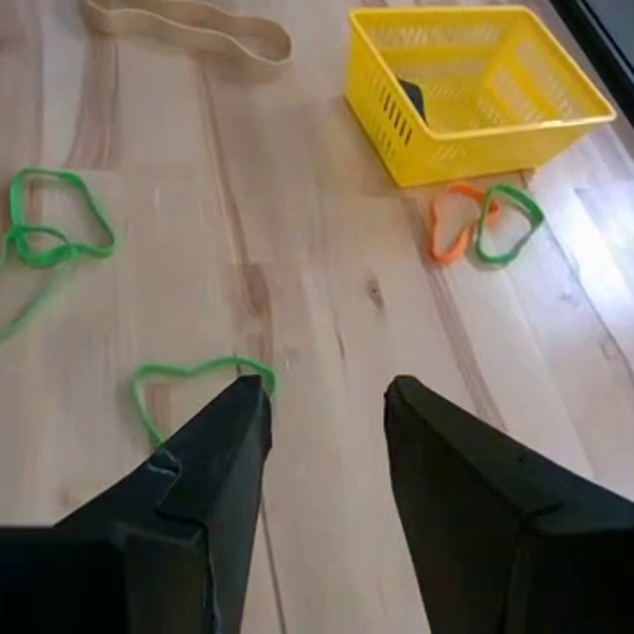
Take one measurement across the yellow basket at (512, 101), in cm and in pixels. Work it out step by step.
Actual size ≈ 16.3 cm
Edges: (348, 99), (597, 90)
Apparent size = √((597 − 348)² + (99 − 90)²) = 249 px
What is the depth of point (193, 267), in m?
0.30
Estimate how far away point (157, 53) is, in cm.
38.3
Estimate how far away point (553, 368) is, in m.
0.33
